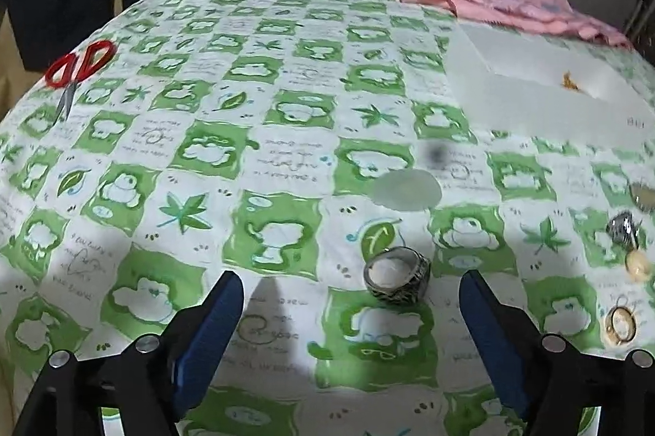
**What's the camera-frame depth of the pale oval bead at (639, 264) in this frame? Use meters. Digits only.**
0.151

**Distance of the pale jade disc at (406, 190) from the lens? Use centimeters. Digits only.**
17.6

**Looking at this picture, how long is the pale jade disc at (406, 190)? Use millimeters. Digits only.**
39

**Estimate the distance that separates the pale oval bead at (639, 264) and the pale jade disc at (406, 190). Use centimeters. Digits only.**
15.9

